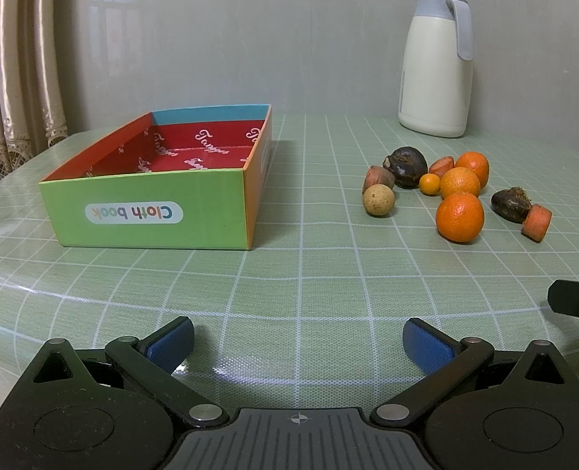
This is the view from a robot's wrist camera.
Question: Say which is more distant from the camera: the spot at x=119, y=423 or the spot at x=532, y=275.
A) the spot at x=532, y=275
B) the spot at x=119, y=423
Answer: A

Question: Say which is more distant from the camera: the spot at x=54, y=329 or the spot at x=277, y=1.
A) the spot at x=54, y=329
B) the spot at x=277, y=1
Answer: B

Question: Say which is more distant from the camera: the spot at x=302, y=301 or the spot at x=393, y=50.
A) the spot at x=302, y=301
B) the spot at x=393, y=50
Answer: B

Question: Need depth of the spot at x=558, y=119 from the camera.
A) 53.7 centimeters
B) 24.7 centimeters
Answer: A

